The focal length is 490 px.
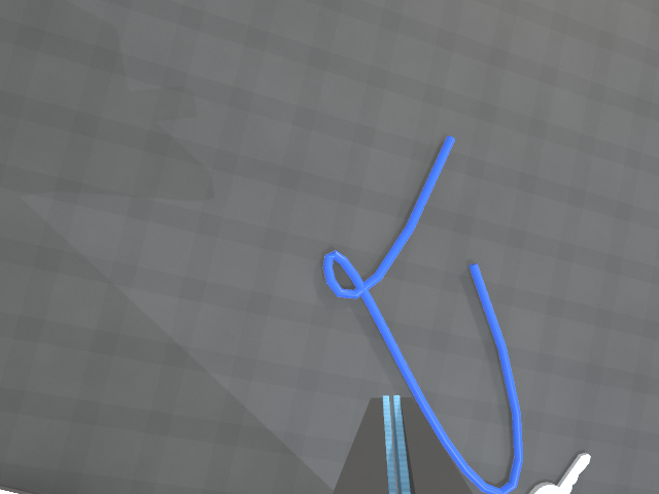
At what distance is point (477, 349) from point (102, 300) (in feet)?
0.575

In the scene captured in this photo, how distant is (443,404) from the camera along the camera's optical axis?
238mm

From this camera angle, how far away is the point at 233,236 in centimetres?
22.6

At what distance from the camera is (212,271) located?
224 millimetres

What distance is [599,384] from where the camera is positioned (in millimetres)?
251

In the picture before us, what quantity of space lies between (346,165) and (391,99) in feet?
0.133

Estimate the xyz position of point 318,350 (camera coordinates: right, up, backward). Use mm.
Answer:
(-5, -48, -230)

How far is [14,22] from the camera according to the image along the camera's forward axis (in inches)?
8.48

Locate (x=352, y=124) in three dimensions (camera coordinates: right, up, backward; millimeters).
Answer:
(12, 59, -236)

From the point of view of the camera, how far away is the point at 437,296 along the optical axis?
239 millimetres

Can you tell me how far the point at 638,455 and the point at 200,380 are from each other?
232 mm

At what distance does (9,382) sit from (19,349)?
14mm

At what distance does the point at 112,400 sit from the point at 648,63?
12.67 inches

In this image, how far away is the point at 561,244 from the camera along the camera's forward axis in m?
0.250

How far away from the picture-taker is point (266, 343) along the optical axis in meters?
0.226

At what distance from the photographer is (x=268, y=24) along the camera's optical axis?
231 mm

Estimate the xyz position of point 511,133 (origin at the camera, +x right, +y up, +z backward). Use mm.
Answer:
(94, 59, -248)
